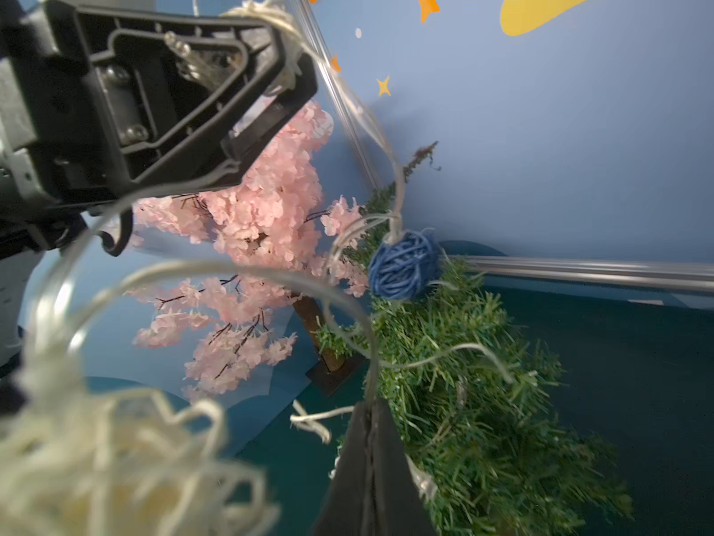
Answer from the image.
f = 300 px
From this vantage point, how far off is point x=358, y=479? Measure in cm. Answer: Maybe 6.7 centimetres.
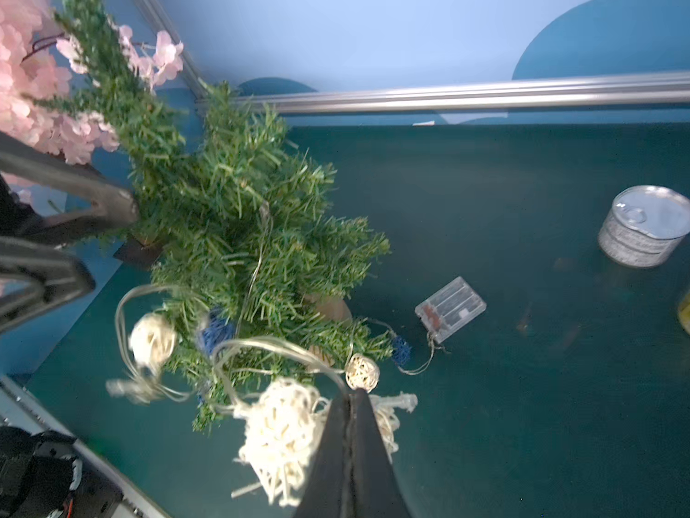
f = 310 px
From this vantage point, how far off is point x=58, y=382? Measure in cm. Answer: Maybe 56.5 centimetres.
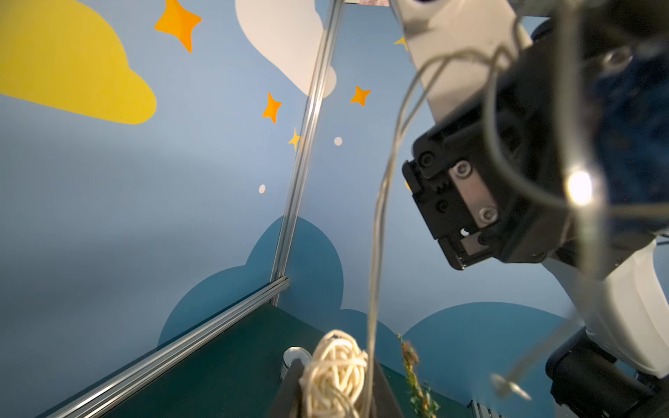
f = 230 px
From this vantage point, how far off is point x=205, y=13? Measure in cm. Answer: Maybe 36.2 centimetres.
